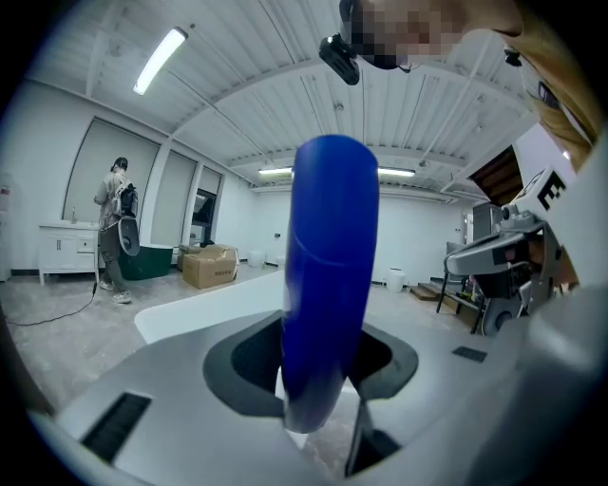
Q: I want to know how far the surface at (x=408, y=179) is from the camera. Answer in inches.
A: 123.1 inches.
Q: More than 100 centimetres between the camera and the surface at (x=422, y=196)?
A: Yes.
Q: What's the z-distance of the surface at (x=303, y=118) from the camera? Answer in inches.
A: 73.5 inches.
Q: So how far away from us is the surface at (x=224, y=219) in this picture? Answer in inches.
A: 146.3 inches.
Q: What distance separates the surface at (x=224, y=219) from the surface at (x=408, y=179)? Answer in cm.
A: 512.4 centimetres.
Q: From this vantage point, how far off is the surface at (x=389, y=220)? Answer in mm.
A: 3591 millimetres.
